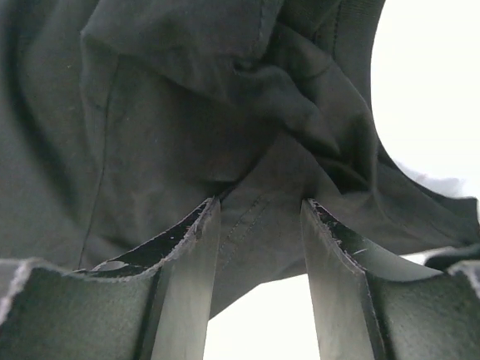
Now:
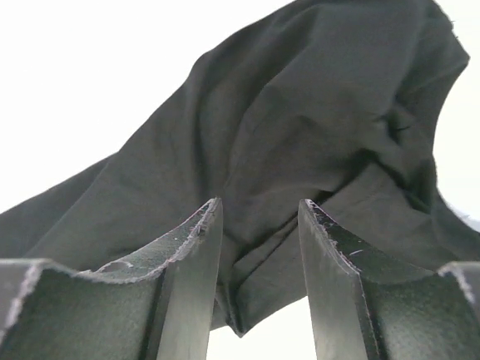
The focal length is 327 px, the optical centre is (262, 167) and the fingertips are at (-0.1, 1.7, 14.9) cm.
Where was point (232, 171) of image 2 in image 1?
[101, 166]
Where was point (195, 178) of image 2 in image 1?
[48, 183]
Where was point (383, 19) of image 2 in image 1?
out of view
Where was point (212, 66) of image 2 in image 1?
[12, 13]
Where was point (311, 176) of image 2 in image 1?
[201, 162]
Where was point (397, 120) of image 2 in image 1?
[303, 64]
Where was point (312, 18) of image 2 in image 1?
out of view
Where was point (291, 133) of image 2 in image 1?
[163, 103]
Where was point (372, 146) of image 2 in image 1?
[271, 110]
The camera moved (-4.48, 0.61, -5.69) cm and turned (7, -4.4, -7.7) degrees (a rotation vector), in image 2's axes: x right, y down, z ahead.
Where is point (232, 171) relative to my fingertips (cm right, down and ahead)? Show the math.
Match in image 1: (101, 166)
Lens distortion: small
Corrected for the turn = (101, 166) rotated by (-7, 4.4, 7.7) degrees = (130, 186)
Shift in x = 130 - 232 = -102 px
Pixels from centre = 130 - 262 = -132 px
Depth = (focal length · move right - pixels from centre · move ahead) / shift = (327 · (-4.48) - (-132) · (-5.69)) / (-102) = (-1464.96 - 751.08) / (-102) = -2216.04 / (-102) = 21.7 cm
Right of the camera = (x - centre x) · depth / focal length = (232 - 262) · 21.7 / 327 = -2.0 cm
Down from the camera = (y - centre y) · depth / focal length = (171 - 167) · 21.7 / 327 = 0.3 cm
From the fingertips = (right, down, depth) - fingertips = (-2.0, 0.3, 21.7) - (-0.1, 1.7, 14.9) = (-1.9, -1.4, 6.8) cm
Between the fingers? no
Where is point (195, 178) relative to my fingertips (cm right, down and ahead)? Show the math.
Match in image 1: (48, 183)
Lens distortion: small
Corrected for the turn = (48, 183) rotated by (-7, 4.4, 7.7) degrees = (78, 195)
Shift in x = 78 - 195 = -117 px
Pixels from centre = 78 - 262 = -184 px
Depth = (focal length · move right - pixels from centre · move ahead) / shift = (327 · (-4.48) - (-184) · (-5.69)) / (-117) = (-1464.96 - 1046.96) / (-117) = -2511.92 / (-117) = 21.5 cm
Right of the camera = (x - centre x) · depth / focal length = (195 - 262) · 21.5 / 327 = -4.4 cm
Down from the camera = (y - centre y) · depth / focal length = (178 - 167) · 21.5 / 327 = 0.7 cm
From the fingertips = (right, down, depth) - fingertips = (-4.4, 0.7, 21.5) - (-0.1, 1.7, 14.9) = (-4.3, -1.0, 6.6) cm
Between the fingers? no
